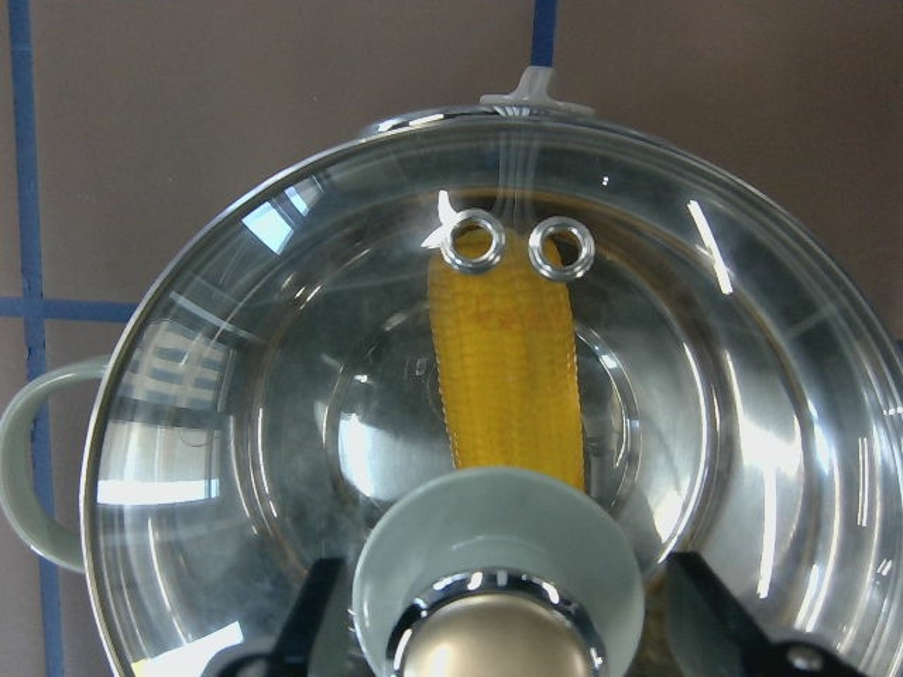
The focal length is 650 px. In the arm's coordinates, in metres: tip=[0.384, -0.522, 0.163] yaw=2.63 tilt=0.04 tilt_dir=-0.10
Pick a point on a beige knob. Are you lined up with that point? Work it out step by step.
Beige knob: pixel (495, 636)
Going straight down, the gripper lands at: (504, 579)
Error right in the picture ≈ -0.002 m
Error up in the picture ≈ 0.004 m
Picture right, in the arm's axes = (cos(yaw), sin(yaw)) = (cos(2.63), sin(2.63)) = (-0.872, 0.490)
Picture up, in the arm's axes = (-sin(yaw), cos(yaw)) = (-0.490, -0.872)
Move = error right * picture right + error up * picture up = -0.002 * (-0.872, 0.490) + 0.004 * (-0.490, -0.872) = (0.000, -0.004) m
New position = tip + move = (0.384, -0.522) + (0.000, -0.004) = (0.384, -0.526) m
Distance to move = sqrt(0.000^2 + (-0.004)^2) = 0.004 m
Lined up (within 0.02 m)? 0.004 < 0.02, so yes
